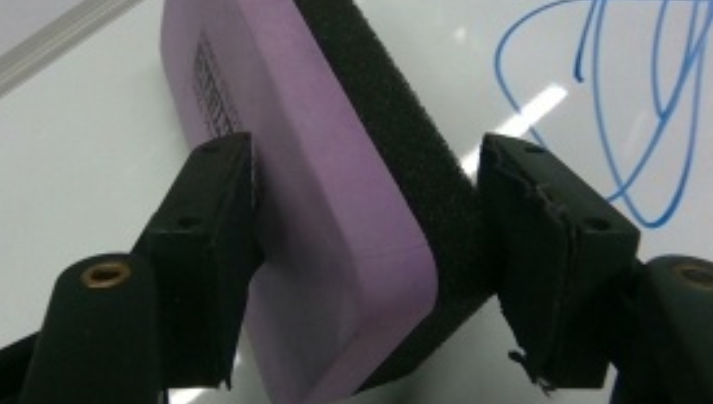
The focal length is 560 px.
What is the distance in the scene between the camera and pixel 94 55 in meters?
0.183

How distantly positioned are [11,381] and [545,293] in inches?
2.62

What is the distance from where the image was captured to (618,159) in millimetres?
141

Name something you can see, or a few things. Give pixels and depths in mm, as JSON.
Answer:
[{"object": "eraser", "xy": [322, 172], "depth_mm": 85}]

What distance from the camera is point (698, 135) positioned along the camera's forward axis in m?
0.141

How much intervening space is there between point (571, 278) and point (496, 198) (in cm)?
2.1

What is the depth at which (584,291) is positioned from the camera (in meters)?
0.074

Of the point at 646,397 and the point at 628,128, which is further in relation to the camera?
the point at 628,128

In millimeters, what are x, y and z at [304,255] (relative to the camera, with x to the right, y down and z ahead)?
(-8, 8, 89)

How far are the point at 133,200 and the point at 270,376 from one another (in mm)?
75

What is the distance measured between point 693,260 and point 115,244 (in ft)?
0.430

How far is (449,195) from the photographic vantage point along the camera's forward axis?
0.090 metres

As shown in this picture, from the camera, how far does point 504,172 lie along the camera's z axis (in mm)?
89

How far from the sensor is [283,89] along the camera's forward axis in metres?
0.092

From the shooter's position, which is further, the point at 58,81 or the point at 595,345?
the point at 58,81

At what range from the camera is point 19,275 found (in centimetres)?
14.9

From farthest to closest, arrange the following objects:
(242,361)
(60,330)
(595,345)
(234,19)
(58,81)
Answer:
(58,81), (242,361), (234,19), (595,345), (60,330)

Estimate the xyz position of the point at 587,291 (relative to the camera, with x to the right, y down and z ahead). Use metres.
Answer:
(0.029, 0.011, 0.075)
